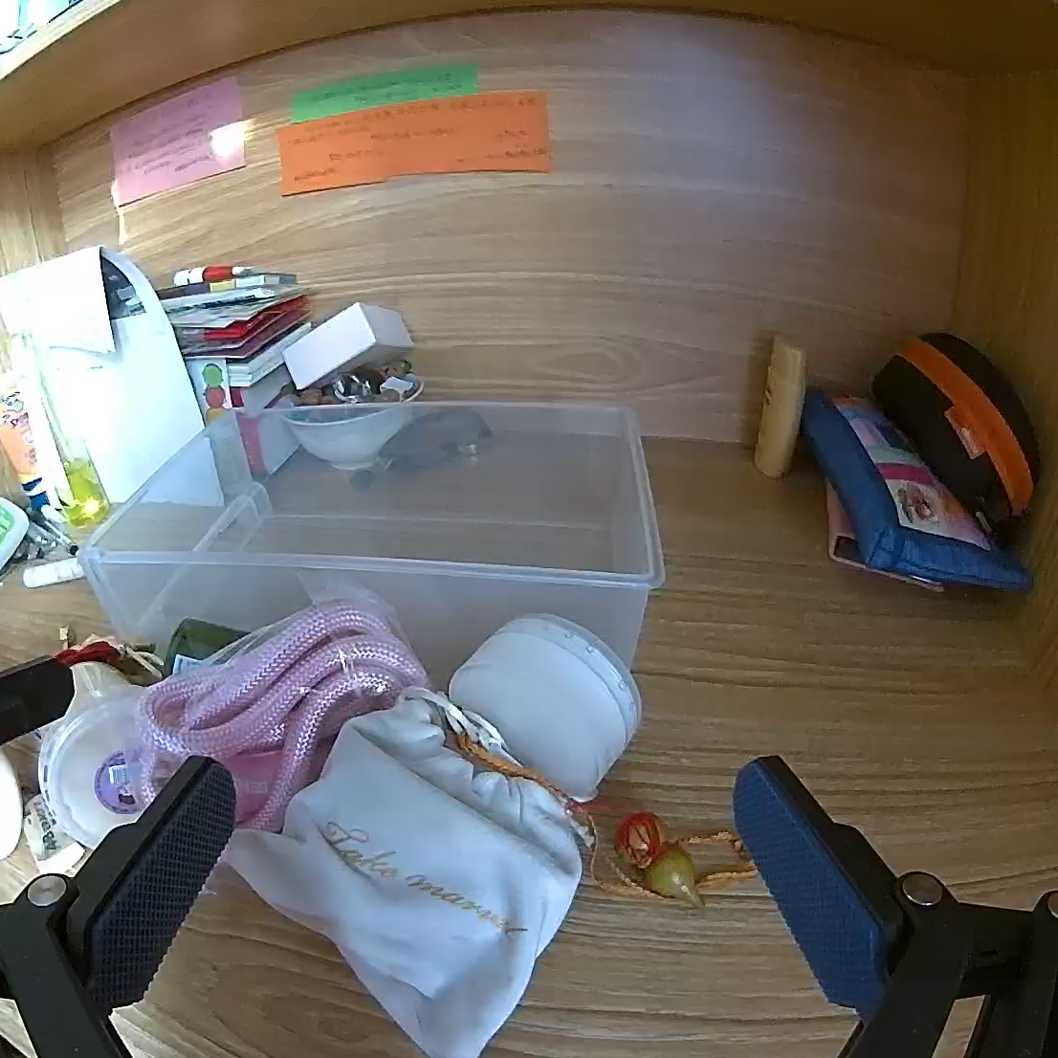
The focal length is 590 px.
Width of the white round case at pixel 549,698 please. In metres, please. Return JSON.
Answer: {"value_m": 0.061}
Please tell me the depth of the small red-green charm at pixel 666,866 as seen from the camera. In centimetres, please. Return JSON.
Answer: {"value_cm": 17.8}
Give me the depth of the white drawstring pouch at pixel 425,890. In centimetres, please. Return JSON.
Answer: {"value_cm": 15.6}
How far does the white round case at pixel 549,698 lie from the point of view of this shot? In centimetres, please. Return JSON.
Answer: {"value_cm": 19.0}
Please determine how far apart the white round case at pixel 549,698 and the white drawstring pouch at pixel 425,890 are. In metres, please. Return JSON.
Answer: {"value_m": 0.073}
